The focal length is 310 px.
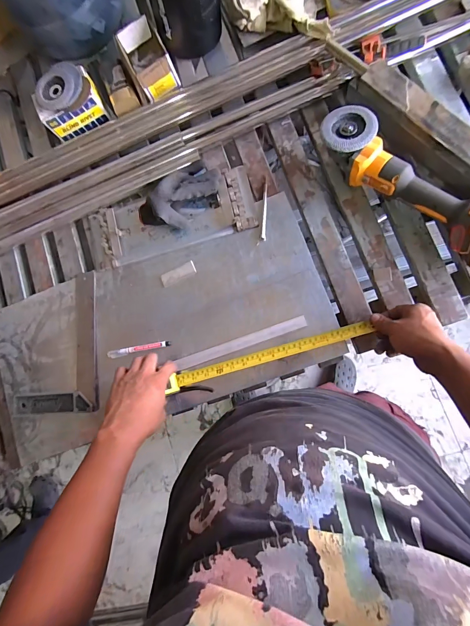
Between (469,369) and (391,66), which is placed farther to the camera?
(391,66)

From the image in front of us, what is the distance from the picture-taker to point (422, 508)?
0.926 feet

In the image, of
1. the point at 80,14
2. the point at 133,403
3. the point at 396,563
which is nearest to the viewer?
the point at 396,563

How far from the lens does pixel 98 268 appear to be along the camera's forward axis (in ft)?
2.23

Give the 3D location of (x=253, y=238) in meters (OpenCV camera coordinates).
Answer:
(0.037, -0.151, 0.634)

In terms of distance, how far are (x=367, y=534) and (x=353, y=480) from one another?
0.04 metres

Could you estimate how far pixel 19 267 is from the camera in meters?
0.71

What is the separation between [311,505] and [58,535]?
311 millimetres

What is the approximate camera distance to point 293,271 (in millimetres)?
630

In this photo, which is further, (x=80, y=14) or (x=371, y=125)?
(x=80, y=14)

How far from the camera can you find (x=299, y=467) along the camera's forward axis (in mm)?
304

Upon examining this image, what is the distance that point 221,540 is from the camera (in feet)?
0.93

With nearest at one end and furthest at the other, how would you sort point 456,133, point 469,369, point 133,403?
point 469,369, point 133,403, point 456,133

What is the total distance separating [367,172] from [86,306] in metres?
0.61

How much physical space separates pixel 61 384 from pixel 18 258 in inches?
12.31

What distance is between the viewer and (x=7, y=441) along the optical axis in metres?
0.68

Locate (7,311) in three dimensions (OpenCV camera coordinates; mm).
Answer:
(-516, -4, 709)

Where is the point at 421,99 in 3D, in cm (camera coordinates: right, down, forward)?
(31.9, -36.7, 53.7)

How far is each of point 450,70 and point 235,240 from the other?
1.727ft

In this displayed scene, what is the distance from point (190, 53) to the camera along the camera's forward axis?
67.2 centimetres

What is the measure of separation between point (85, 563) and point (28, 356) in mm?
464

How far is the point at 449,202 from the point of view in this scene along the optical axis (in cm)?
50.2

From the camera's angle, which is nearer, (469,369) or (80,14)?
(469,369)
